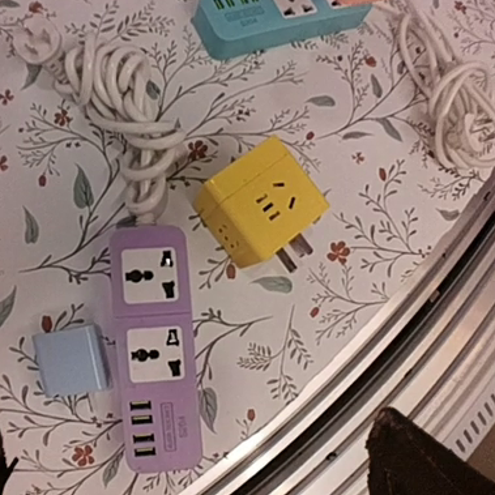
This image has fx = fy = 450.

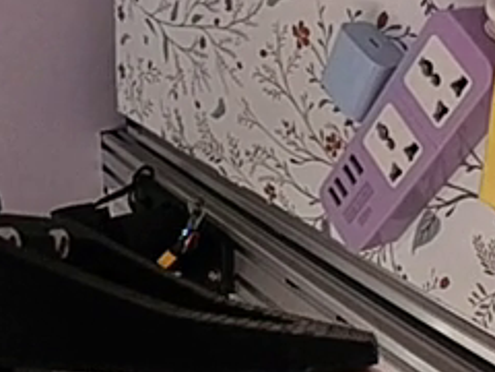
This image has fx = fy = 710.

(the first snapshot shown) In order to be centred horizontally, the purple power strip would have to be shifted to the right.
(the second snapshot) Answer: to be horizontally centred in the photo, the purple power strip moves left.
